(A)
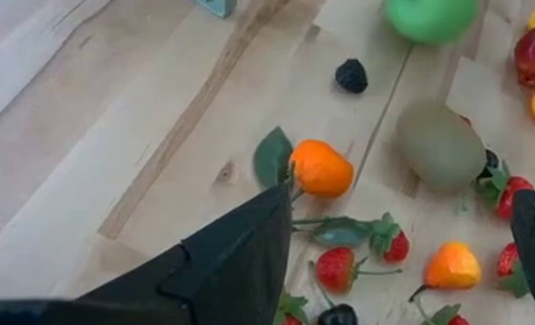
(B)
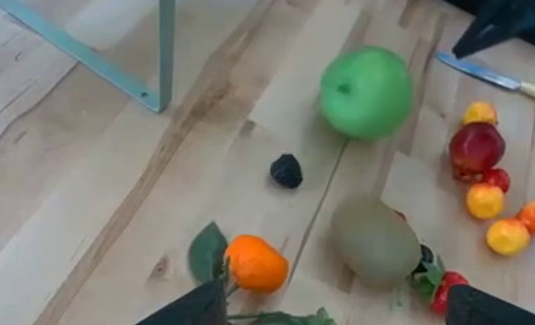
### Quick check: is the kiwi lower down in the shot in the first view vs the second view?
No.

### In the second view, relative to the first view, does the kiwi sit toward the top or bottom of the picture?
Bottom.

